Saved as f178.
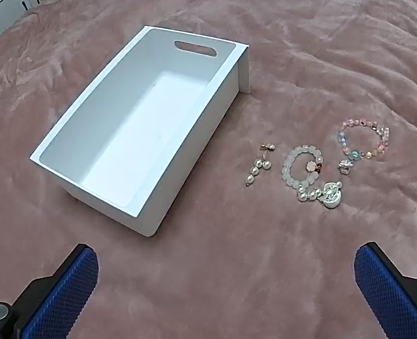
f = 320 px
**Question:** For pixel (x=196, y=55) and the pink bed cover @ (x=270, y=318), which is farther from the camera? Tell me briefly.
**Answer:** Pixel (x=196, y=55), I'd say.

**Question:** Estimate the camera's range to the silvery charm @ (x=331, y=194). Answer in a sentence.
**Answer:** That's 37.8 centimeters.

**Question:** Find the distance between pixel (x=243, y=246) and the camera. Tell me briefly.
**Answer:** 36.8 centimeters or so.

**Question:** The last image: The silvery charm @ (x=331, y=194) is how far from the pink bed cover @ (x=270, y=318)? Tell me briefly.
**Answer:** Close to 17.1 centimeters.

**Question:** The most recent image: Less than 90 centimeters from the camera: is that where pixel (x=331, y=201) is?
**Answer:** yes

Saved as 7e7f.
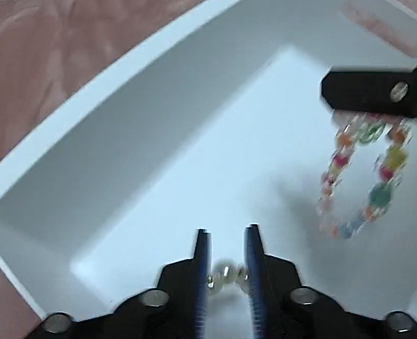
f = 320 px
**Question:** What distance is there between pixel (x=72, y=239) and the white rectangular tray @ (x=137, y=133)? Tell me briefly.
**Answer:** Around 7.7 centimeters.

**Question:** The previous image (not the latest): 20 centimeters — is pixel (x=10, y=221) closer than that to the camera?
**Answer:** no

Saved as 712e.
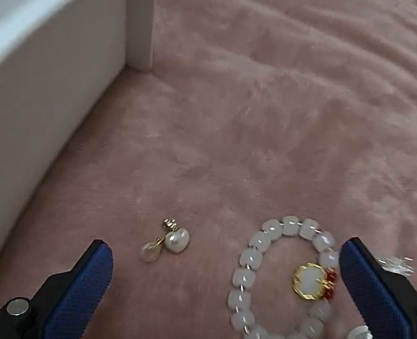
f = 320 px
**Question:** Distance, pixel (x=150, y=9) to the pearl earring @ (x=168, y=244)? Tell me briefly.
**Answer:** About 13.7 centimeters.

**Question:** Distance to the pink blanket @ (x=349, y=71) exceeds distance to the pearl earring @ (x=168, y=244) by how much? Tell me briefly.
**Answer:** Just about 8.3 centimeters.

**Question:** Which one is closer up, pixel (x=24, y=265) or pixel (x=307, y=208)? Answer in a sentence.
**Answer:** Pixel (x=24, y=265) sits closer.

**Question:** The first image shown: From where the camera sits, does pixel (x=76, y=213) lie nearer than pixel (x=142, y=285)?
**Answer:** no

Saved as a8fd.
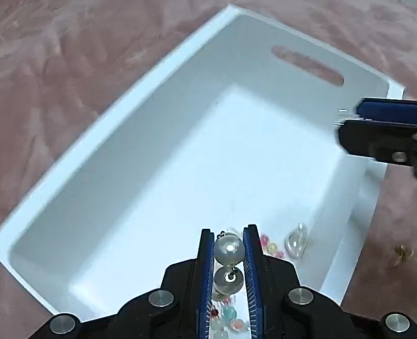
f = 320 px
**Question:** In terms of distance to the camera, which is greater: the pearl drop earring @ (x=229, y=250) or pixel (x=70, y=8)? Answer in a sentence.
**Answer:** That's pixel (x=70, y=8).

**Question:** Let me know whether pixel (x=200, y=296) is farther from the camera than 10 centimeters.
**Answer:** no

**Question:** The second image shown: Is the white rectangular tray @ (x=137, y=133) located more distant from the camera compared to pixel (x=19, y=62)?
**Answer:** no

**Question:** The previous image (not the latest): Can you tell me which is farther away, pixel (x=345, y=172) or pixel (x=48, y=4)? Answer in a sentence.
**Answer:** My answer is pixel (x=345, y=172).

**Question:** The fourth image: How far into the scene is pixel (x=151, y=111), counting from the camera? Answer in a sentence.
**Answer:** It's about 23.2 centimeters away.

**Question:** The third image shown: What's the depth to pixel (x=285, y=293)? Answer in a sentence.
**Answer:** It's about 13.8 centimeters away.

